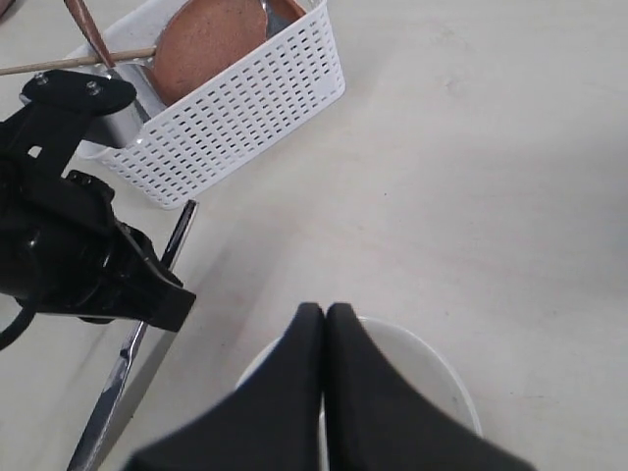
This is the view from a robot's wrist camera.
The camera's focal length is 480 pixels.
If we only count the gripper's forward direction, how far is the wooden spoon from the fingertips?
Roughly 29.8cm
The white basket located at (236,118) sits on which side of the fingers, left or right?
Left
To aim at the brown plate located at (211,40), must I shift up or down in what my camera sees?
Up
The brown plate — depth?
Roughly 42.6cm
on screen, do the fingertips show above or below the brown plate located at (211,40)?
Below
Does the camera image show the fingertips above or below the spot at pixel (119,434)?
Above
